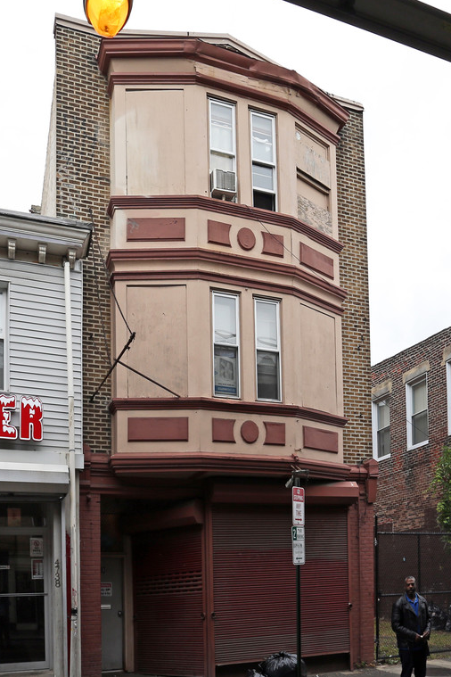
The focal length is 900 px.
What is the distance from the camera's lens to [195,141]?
15309 millimetres

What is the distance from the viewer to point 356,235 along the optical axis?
18.5 metres

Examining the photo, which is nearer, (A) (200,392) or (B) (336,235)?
(A) (200,392)

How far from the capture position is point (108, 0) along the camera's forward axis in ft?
12.7

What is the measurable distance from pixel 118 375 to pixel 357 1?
11.2 meters

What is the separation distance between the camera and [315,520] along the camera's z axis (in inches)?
641

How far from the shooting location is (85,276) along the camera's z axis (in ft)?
49.6

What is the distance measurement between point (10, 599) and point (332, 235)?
894cm

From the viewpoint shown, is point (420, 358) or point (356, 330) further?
point (420, 358)

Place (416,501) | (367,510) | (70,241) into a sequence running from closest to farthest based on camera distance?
(70,241)
(367,510)
(416,501)

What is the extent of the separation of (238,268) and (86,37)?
16.5 feet

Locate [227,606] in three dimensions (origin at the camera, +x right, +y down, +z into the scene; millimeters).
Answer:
(34, 4377, 14726)

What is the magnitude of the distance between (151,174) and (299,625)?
303 inches

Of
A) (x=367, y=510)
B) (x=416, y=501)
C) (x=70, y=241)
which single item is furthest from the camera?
(x=416, y=501)

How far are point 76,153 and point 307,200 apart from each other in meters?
4.47

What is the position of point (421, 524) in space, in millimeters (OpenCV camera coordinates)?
(5420, 5136, 25084)

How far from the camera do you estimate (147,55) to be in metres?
15.3

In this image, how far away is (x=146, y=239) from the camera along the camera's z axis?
14932 millimetres

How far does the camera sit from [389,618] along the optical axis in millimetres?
22847

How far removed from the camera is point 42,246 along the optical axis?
13.9 metres

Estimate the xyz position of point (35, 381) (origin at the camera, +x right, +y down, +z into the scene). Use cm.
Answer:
(-294, 66, 1377)

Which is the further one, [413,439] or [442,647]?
[413,439]

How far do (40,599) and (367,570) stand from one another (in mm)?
6410
